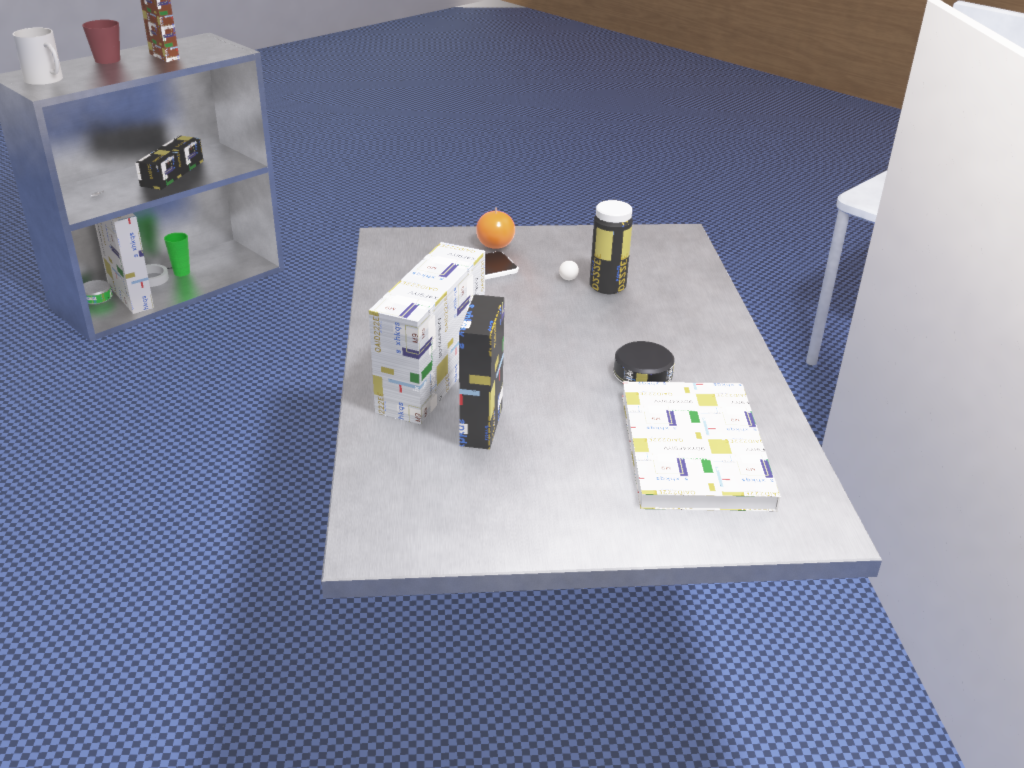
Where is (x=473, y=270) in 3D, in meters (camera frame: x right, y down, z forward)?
(-0.053, -0.157, 1.425)

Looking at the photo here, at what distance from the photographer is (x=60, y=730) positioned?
5.552ft

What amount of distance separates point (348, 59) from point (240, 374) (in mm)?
2707

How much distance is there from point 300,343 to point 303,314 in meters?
0.154

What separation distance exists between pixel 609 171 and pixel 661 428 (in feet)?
8.413

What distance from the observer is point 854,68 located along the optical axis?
4.496 meters

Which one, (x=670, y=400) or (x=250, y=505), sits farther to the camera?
(x=250, y=505)

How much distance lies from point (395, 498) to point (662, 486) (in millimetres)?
323

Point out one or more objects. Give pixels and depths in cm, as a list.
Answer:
- book (697, 448): 130.3 cm
- box (423, 331): 130.8 cm

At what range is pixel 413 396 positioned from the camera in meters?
1.350

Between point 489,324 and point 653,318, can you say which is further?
point 653,318

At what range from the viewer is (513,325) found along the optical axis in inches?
62.81

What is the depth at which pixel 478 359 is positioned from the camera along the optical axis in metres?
1.256

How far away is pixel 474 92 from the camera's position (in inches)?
176.14

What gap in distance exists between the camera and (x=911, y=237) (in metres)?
1.815

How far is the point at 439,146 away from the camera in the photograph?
392.8 cm

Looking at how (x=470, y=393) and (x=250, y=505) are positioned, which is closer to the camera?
(x=470, y=393)

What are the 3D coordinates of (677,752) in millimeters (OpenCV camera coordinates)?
(271, 603, 1684)
